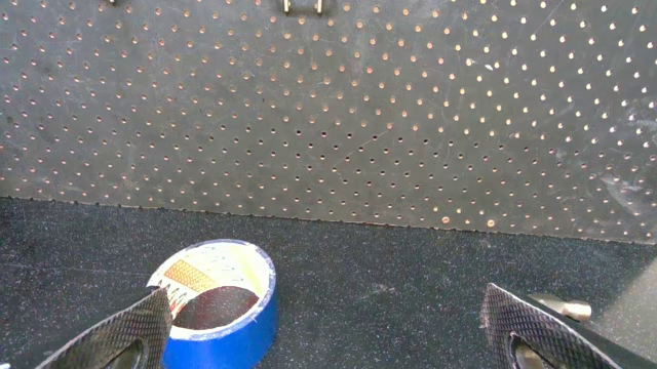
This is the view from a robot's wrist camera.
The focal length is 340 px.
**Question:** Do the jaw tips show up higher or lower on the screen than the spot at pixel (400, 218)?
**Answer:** Lower.

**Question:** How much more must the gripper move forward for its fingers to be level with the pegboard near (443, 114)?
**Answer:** 25.3 cm.

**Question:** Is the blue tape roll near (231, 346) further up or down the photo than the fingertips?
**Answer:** Down.

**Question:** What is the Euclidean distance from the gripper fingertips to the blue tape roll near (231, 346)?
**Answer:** 14.1 cm.

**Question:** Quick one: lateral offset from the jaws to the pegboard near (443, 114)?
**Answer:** Right: 11.0 cm.

